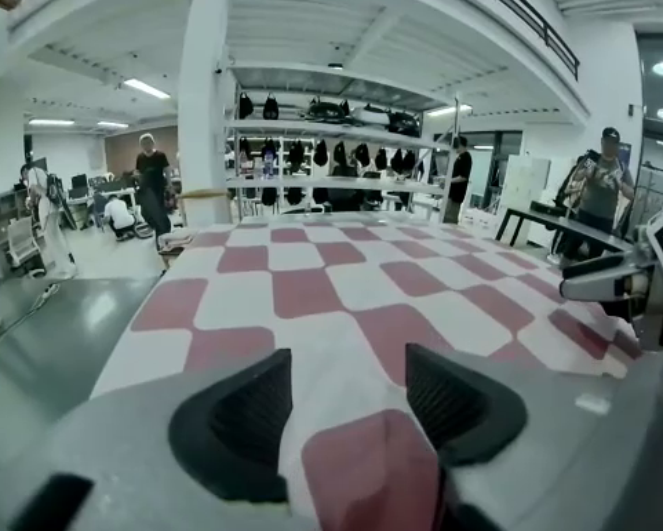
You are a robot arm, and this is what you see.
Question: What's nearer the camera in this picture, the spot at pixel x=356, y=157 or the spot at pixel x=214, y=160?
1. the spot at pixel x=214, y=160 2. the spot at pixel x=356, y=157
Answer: 1

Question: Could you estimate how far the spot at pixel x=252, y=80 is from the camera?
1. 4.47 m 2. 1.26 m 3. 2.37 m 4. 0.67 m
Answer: 2

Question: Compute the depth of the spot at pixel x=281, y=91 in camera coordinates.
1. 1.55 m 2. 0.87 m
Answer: 1

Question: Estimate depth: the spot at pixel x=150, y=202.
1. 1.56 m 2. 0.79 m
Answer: 1

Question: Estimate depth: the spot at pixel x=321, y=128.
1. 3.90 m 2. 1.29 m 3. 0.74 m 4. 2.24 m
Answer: 2

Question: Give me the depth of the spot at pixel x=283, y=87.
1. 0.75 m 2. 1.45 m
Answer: 2

